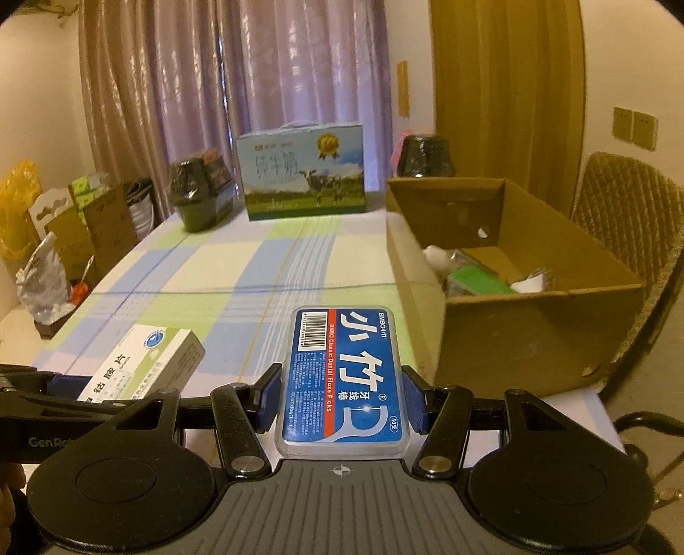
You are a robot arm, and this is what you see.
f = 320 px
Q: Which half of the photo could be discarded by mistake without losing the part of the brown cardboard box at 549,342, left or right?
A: left
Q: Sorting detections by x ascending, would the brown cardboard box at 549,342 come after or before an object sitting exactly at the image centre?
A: after
